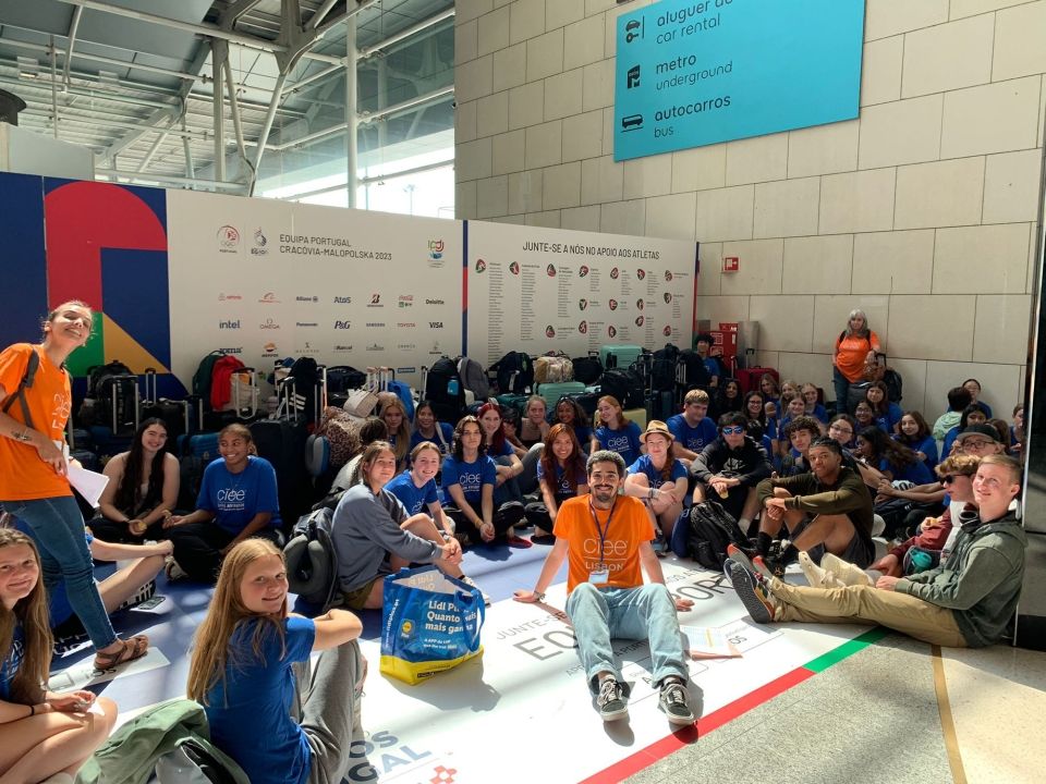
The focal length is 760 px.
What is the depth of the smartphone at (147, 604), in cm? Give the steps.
Opposite edges: (134, 609), (165, 596)
Real size parallel to the image plane ~ 20.3 cm
Size in the image = sqrt((165 - 134)**2 + (609 - 596)**2) = 34 px
Depth = focal length * real size / size in the image = 760 * 20.3 / 34 = 453.8 cm
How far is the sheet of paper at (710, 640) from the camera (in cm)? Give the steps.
Opposite edges: (685, 648), (737, 648)
Real size parallel to the image plane ~ 27.4 cm
Size in the image = 737 - 685 = 52 px
Depth = focal length * real size / size in the image = 760 * 27.4 / 52 = 400.5 cm
